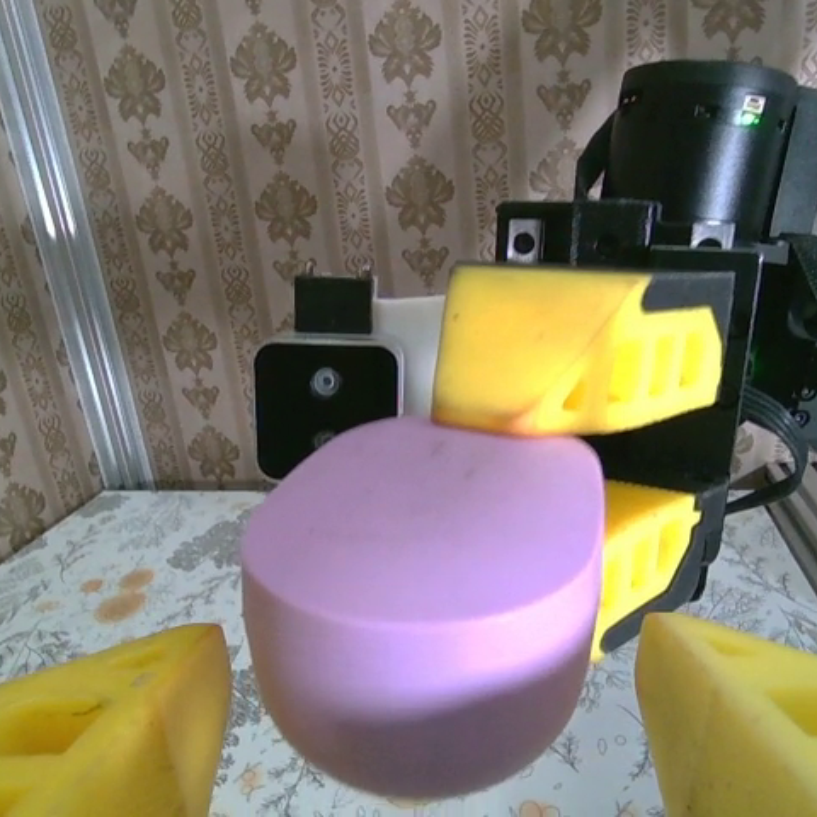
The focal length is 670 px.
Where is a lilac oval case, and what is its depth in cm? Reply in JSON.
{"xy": [422, 562], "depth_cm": 6.5}
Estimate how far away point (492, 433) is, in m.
0.095
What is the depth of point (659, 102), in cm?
21.1
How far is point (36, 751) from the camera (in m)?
0.069
